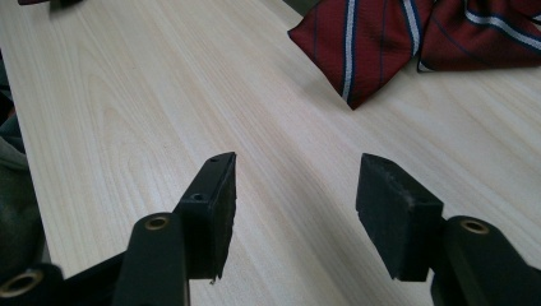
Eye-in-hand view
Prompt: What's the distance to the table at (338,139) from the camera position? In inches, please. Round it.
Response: 6

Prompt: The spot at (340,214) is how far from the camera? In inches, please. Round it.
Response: 6

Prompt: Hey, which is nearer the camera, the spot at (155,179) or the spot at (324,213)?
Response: spot at (324,213)

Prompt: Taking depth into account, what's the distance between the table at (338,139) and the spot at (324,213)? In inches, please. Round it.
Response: 2

